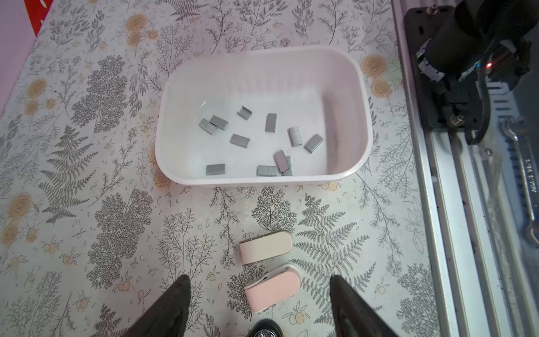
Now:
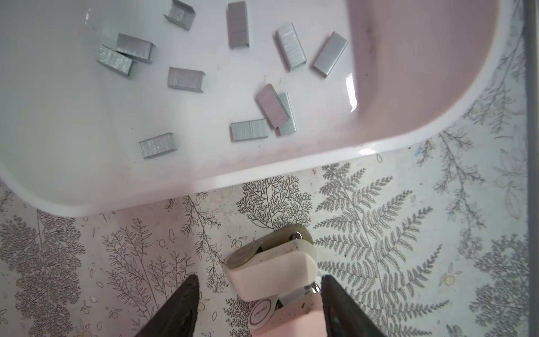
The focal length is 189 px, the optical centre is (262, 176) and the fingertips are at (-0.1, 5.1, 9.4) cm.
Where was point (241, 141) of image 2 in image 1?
[262, 175]
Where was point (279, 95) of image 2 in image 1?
[286, 156]
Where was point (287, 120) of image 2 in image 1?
[288, 169]
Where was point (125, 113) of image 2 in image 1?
[203, 150]
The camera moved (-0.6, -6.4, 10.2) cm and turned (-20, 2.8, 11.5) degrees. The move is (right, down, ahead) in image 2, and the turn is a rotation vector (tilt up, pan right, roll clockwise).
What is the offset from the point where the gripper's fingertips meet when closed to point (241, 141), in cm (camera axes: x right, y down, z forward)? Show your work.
Same point in image 1: (262, 175)
Lens distortion: small, but non-square pixels can throw off triangulation
Estimated depth ≈ 15.0 cm
Right of the camera ≈ -1.6 cm
Down from the camera ≈ -2.6 cm
From the fingertips = (right, down, depth) - fingertips = (-1.6, -2.6, 15.0) - (-0.1, 5.1, 9.4) = (-1.5, -7.7, 5.6) cm
Would closing now pinch that exact spot? no
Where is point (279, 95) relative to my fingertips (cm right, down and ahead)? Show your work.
Same point in image 1: (286, 156)
Lens distortion: small, but non-square pixels can throw off triangulation
Estimated depth ≈ 14.0 cm
Right of the camera ≈ 1.3 cm
Down from the camera ≈ -5.6 cm
From the fingertips = (right, down, depth) - fingertips = (1.3, -5.6, 14.0) - (-0.1, 5.1, 9.4) = (1.4, -10.7, 4.6) cm
Would closing now pinch that exact spot? no
